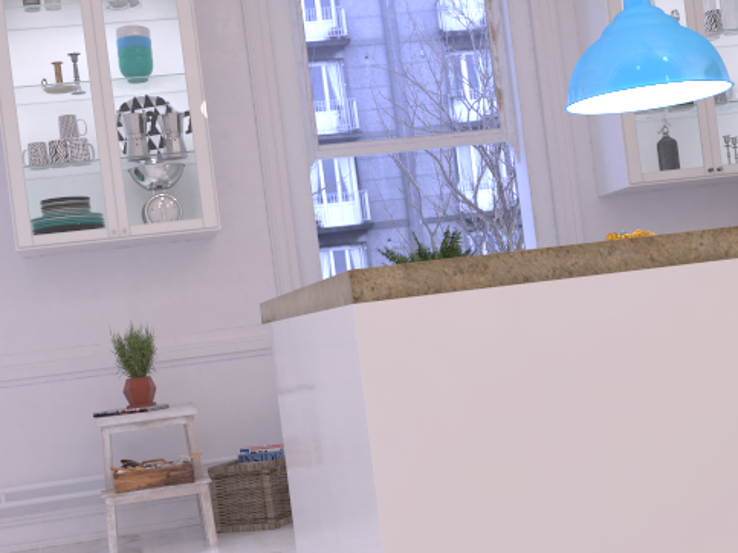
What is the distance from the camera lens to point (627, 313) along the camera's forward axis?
6.06 ft

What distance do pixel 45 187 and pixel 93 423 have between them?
107 centimetres

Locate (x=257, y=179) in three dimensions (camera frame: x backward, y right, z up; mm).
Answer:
(-6067, -495, 430)

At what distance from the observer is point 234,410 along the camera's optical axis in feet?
19.6

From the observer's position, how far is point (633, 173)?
5968mm

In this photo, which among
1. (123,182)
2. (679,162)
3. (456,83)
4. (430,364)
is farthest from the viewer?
(456,83)

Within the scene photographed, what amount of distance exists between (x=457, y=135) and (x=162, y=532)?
7.45 ft

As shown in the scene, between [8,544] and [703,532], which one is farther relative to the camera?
[8,544]

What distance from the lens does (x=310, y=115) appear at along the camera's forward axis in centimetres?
627

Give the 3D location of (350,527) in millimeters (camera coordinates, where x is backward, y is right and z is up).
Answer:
(-2022, -27, -377)

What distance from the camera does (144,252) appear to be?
235 inches

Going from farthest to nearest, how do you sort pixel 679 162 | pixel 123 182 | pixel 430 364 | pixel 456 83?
pixel 456 83, pixel 679 162, pixel 123 182, pixel 430 364

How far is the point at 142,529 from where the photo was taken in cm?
582

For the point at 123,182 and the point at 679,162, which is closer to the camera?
the point at 123,182

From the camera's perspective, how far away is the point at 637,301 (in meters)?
1.85

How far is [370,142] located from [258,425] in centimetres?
141

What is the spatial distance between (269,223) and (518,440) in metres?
4.31

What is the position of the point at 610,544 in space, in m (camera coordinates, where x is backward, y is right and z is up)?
(-1.82, 0.33, -0.37)

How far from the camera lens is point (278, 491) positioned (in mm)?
5505

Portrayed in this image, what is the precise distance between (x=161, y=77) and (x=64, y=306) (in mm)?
1085

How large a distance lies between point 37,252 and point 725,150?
3034 millimetres

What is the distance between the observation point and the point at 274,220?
606cm

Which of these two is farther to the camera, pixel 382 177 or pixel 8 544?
pixel 382 177
